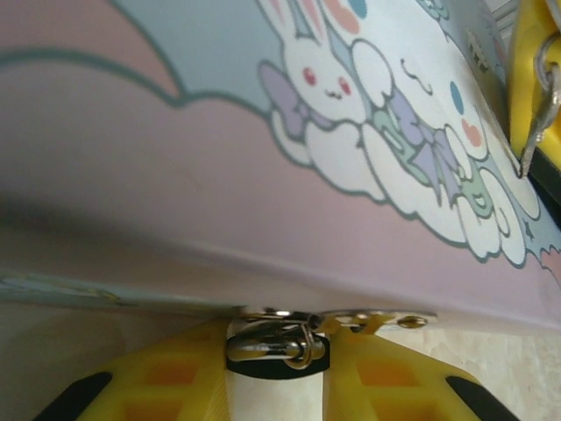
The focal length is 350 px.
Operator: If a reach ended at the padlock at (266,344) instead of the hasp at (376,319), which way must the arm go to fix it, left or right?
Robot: right
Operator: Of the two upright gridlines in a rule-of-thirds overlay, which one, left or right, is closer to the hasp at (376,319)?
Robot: right
